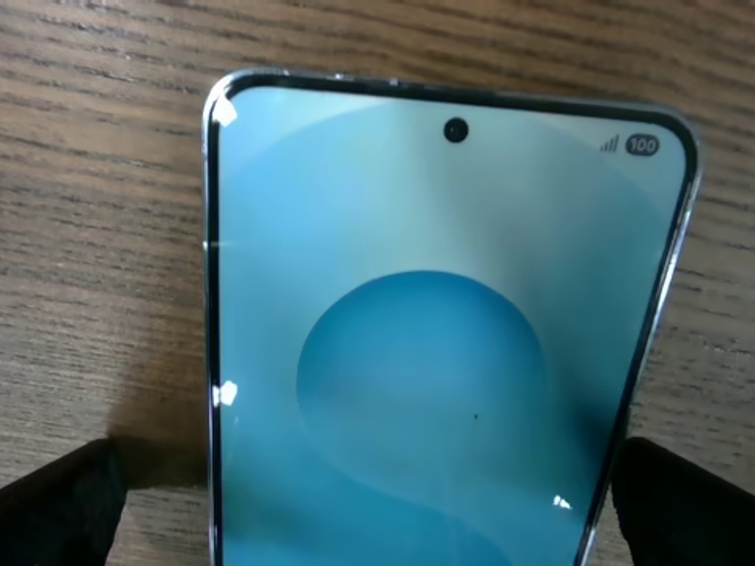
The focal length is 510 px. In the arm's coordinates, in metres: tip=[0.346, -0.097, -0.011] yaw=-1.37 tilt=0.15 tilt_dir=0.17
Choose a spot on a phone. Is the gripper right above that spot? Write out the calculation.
Phone: at (398, 527)
Spot straight below the gripper: (370, 464)
Error right in the image ≈ 0.005 m
Error up in the image ≈ -0.010 m
Image right, in the arm's axes = (cos(yaw), sin(yaw)) = (cos(-1.37), sin(-1.37)) = (0.199, -0.980)
Image up, in the arm's axes = (-sin(yaw), cos(yaw)) = (0.980, 0.199)
Move = error right × image right + error up × image up = 0.005 × (0.199, -0.980) + (-0.010) × (0.980, 0.199) = (-0.009, -0.007) m
New position = tip + move = (0.346, -0.097) + (-0.009, -0.007) = (0.337, -0.104) m
Distance to move = √((-0.009)² + (-0.007)²) = 0.011 m
Lined up (within 0.02 m)? 0.011 < 0.02, so yes
